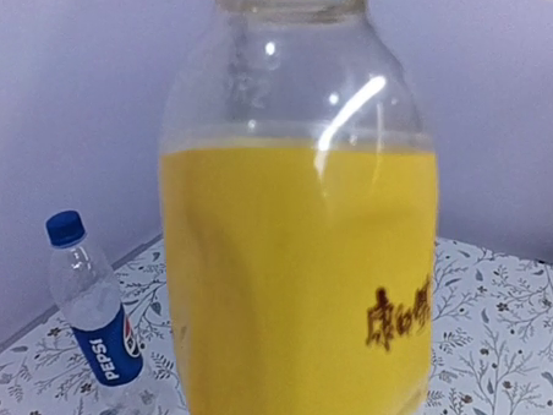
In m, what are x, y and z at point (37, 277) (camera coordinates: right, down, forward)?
(-0.360, 0.100, 0.552)

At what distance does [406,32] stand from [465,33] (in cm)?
9.7

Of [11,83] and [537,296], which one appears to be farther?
[537,296]

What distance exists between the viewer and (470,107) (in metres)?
0.621

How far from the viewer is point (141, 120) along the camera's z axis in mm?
677

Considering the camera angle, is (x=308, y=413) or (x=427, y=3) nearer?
(x=308, y=413)

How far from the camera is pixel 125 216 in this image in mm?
687

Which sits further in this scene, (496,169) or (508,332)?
(496,169)

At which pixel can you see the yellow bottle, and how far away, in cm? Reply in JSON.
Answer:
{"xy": [301, 302], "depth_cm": 4.3}

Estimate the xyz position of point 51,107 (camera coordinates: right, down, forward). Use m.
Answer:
(-0.319, -0.143, 0.524)

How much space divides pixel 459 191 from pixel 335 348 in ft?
2.389

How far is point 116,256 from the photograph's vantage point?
2.248ft

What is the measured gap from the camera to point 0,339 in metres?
0.504

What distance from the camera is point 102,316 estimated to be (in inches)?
12.86

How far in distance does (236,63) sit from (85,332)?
0.344 m

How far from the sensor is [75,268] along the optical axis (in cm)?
31.1

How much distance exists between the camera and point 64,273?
309 millimetres

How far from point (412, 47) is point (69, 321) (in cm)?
62.0
